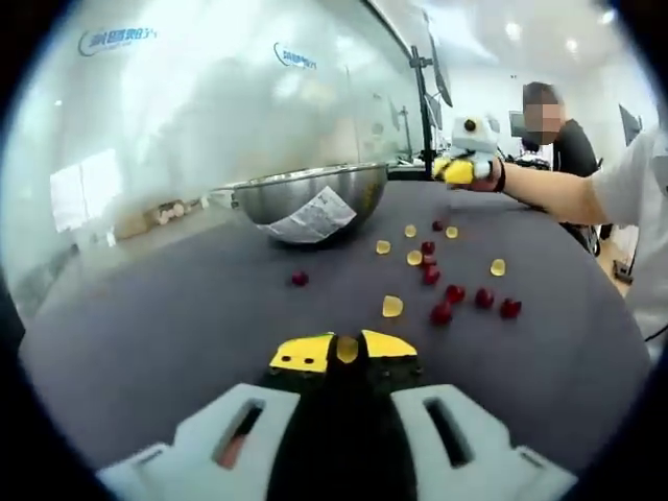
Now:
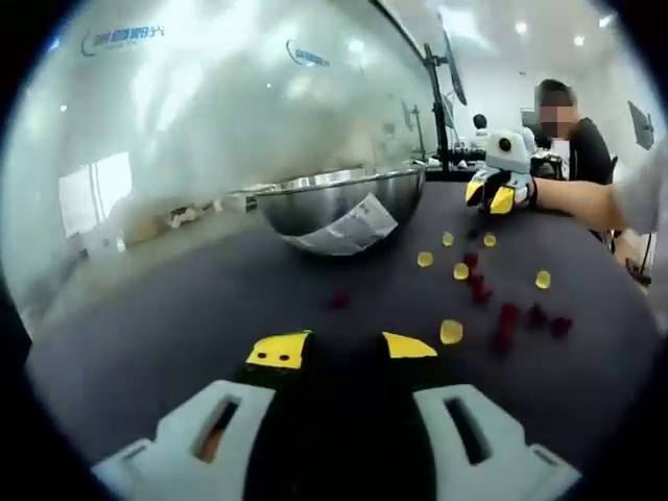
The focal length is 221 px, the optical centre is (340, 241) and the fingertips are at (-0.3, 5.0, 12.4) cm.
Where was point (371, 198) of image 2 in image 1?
[327, 190]
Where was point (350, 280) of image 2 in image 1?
[313, 265]
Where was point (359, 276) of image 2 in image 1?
[321, 262]
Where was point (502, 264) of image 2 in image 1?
[459, 253]
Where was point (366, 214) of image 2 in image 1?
[324, 204]
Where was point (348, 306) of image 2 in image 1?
[306, 288]
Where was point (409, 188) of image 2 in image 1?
[369, 181]
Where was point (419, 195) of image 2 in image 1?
[380, 188]
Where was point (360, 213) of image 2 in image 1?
[319, 203]
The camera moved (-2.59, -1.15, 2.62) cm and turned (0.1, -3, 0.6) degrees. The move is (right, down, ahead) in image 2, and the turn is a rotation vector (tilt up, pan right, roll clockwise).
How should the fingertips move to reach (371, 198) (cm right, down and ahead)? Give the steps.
Match in image 1: (327, 190)
Lens distortion: small
With the camera's turn undone = (327, 190) rotated by (-0.1, 3, -0.6) degrees = (338, 191)
Shift in x = 338 - 371 = -33 px
Pixels from centre = 338 - 340 = -2 px
Depth = (focal length * move right - pixels from centre * move ahead) / shift = (221 * (-2.59) - (-2) * 2.62) / (-33) = (-572.39 - (-5.24)) / (-33) = -567.15 / (-33) = 17.2 cm
Right of the camera = (x - centre x) * depth / focal length = (371 - 340) * 17.2 / 221 = 2.4 cm
Down from the camera = (y - centre y) * depth / focal length = (198 - 241) * 17.2 / 221 = -3.3 cm
Offset = (right, down, depth) - fingertips = (2.4, -3.3, 17.2) - (-0.3, 5.0, 12.4) = (2.7, -8.3, 4.8) cm
Would the fingertips close on that exact spot? no
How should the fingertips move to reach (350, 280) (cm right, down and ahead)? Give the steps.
Match in image 1: (313, 265)
Lens distortion: small
With the camera's turn undone = (313, 265) rotated by (-0.1, 3, -0.6) degrees = (325, 265)
Shift in x = 325 - 350 = -25 px
Pixels from centre = 325 - 340 = -15 px
Depth = (focal length * move right - pixels from centre * move ahead) / shift = (221 * (-2.59) - (-15) * 2.62) / (-25) = (-572.39 - (-39.3)) / (-25) = -533.09 / (-25) = 21.3 cm
Right of the camera = (x - centre x) * depth / focal length = (350 - 340) * 21.3 / 221 = 1.0 cm
Down from the camera = (y - centre y) * depth / focal length = (280 - 241) * 21.3 / 221 = 3.8 cm
Offset = (right, down, depth) - fingertips = (1.0, 3.8, 21.3) - (-0.3, 5.0, 12.4) = (1.3, -1.2, 8.9) cm
Would the fingertips close on that exact spot? no
